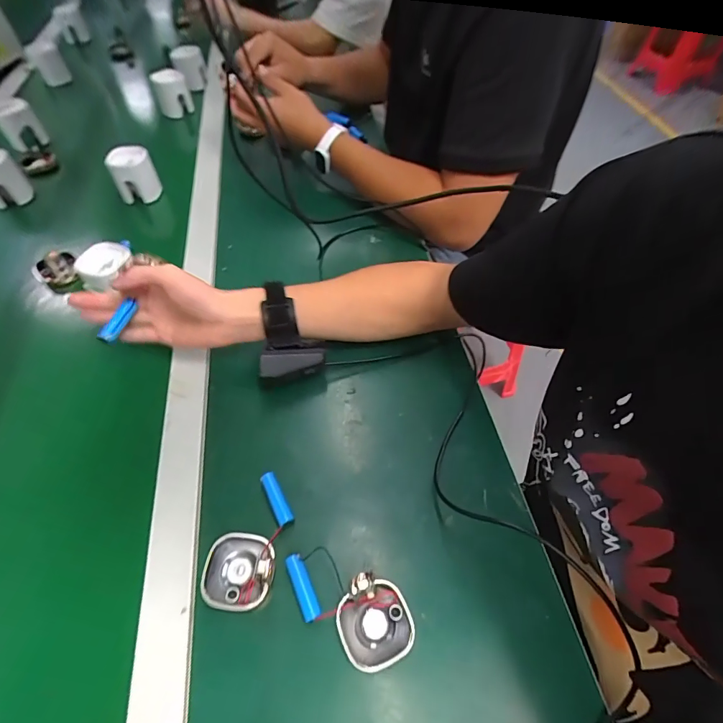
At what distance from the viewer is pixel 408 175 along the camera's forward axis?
592mm

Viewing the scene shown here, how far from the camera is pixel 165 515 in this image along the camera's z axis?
1.217 feet

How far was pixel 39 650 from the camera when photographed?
1.631 feet

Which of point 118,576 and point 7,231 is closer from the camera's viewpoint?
point 118,576

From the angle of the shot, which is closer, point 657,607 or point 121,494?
point 657,607

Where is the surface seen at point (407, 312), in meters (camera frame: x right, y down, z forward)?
(0.048, -0.051, 0.432)

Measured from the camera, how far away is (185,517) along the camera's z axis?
1.199 ft

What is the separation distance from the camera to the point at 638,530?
249 millimetres

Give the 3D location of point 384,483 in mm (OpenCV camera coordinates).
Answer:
(22, 117, 393)

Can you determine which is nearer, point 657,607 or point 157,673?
point 657,607

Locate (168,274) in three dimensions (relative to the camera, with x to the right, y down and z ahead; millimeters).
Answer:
(-184, -83, 390)

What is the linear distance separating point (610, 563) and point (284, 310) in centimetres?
33.7

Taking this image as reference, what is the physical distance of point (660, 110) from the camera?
1943mm

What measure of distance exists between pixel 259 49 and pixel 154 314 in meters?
0.589

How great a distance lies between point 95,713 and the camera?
0.493 m

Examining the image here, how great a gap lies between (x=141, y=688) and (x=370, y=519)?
0.691 feet

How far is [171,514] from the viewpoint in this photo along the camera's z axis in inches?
14.55

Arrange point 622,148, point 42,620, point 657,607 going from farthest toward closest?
point 622,148 > point 42,620 > point 657,607

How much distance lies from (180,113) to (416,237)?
2.088ft

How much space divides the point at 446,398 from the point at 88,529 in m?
0.525

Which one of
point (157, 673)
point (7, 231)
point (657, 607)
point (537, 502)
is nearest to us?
point (657, 607)

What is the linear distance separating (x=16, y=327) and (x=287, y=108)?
48.0 cm

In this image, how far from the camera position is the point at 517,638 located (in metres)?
0.318
